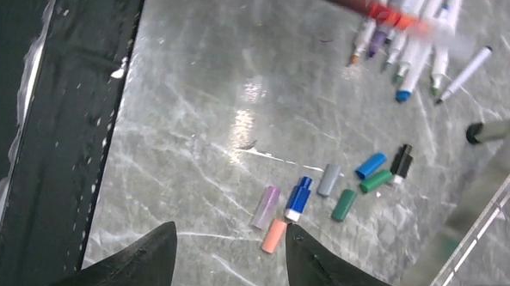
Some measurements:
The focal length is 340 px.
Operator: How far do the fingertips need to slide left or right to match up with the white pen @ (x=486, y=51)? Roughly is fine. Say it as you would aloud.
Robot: Twenty-six centimetres right.
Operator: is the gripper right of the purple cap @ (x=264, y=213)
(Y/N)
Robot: N.
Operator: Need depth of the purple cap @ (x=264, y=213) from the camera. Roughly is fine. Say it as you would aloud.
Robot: Thirty centimetres.
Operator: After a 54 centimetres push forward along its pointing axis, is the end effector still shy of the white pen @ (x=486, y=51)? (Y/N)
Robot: N.
